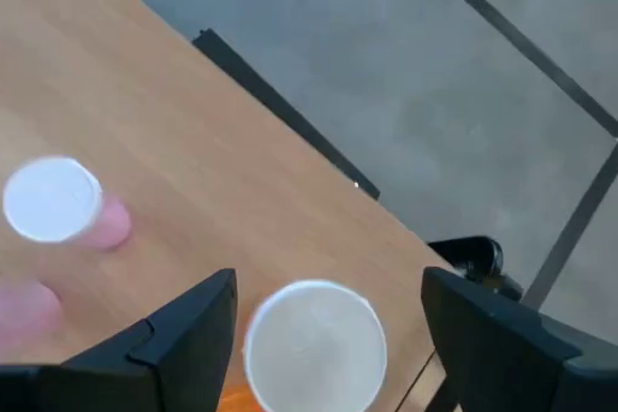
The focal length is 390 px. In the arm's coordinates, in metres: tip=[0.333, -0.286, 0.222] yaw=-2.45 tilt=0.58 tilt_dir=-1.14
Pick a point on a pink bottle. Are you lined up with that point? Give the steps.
Pink bottle: at (59, 209)
Going straight down, the gripper lands at: (325, 284)
Gap right in the image: about -0.081 m
Gap up in the image: about 0.021 m
Image right, in the arm's axes = (cos(yaw), sin(yaw)) = (cos(-2.45), sin(-2.45)) = (-0.770, -0.638)
Image up, in the arm's axes = (-sin(yaw), cos(yaw)) = (0.638, -0.770)
Move = gap right * image right + gap up * image up = -0.081 * (-0.770, -0.638) + 0.021 * (0.638, -0.770) = (0.076, 0.036) m
Target = tip + move = (0.333, -0.286) + (0.076, 0.036) = (0.409, -0.250) m
Length of the move = sqrt(0.076^2 + 0.036^2) = 0.084 m
Lined up (within 0.02 m)? 0.084 >= 0.02, so no
